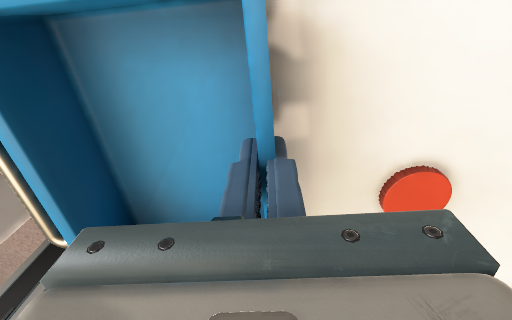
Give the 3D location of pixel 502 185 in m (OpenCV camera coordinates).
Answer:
(0.204, 0.021, 0.214)

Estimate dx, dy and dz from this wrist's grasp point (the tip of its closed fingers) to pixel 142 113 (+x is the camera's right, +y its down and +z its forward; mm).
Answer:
(-85, -27, 19)

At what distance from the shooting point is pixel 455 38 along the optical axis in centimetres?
16.1

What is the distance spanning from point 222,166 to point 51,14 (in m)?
0.139

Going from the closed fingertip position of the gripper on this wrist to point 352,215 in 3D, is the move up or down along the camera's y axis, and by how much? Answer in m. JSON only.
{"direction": "down", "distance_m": 0.022}

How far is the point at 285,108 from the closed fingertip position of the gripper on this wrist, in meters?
0.042

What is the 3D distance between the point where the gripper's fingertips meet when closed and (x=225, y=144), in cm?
4.1

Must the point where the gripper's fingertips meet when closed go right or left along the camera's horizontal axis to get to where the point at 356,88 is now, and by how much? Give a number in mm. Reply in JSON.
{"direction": "right", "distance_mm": 64}

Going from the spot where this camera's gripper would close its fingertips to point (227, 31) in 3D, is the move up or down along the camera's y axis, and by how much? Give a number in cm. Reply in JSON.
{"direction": "up", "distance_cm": 7.1}

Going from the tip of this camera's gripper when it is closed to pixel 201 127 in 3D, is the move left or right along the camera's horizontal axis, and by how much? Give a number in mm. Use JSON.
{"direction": "left", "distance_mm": 44}

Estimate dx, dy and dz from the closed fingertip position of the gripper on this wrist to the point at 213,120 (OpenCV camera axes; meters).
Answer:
(-0.035, -0.022, 0.020)

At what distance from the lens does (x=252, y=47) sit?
4.21 inches

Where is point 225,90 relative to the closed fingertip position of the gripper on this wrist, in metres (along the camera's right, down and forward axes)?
(-0.025, -0.041, 0.009)

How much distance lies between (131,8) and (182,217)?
0.161 metres

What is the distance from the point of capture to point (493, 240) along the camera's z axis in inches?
9.64

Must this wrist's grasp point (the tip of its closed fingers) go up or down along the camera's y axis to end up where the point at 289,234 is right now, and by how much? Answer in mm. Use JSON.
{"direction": "down", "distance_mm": 26}

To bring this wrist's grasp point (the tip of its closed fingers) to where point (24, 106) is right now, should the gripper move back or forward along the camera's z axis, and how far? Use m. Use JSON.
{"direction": "back", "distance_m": 0.026}

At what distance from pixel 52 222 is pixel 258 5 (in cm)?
18.3

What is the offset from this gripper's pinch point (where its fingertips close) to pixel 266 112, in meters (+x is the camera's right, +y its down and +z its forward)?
(0.000, -0.017, -0.043)

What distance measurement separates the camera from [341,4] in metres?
0.154
